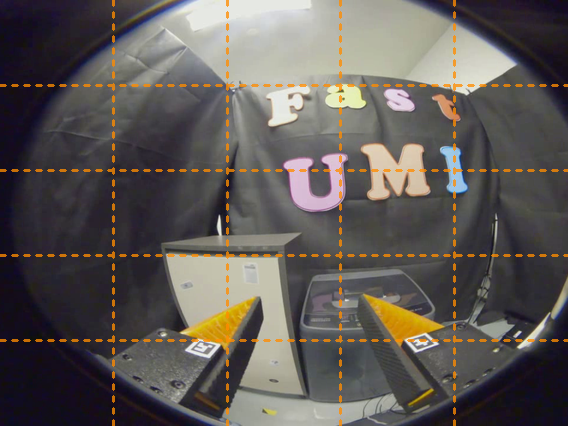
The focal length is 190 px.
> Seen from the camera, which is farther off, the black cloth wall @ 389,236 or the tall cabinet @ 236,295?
The black cloth wall.
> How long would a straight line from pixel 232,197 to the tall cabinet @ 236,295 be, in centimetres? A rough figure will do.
Roughly 25 cm.
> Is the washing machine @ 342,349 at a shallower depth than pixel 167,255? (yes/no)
Yes.
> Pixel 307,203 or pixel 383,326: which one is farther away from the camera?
Pixel 307,203.
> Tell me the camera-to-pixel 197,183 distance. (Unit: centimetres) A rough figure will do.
Roughly 33 cm.
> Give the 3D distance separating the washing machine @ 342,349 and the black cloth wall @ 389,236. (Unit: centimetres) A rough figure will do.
Roughly 24 cm.
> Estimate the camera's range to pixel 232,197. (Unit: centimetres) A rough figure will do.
Roughly 39 cm.
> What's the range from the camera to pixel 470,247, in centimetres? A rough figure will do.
Roughly 27 cm.
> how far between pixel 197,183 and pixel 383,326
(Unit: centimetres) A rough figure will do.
Roughly 36 cm.
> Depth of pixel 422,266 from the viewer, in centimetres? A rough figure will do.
Roughly 30 cm.
